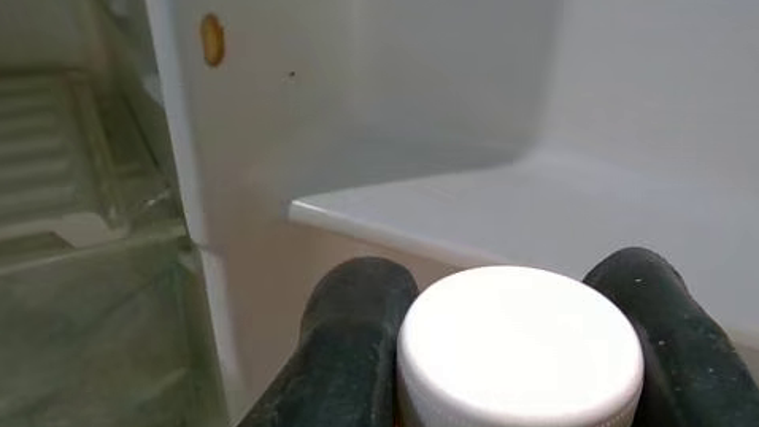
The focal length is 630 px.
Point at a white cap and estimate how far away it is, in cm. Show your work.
Position in the image: (521, 362)
Opposite edges: (400, 400), (637, 400)
Size in the image = 637 - 400 = 237 px
Real size ~ 2.5 cm
Depth = focal length * real size / size in the image = 630 * 2.5 / 237 = 6.6 cm
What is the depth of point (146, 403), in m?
0.531
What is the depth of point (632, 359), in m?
0.070
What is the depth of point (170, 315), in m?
0.488
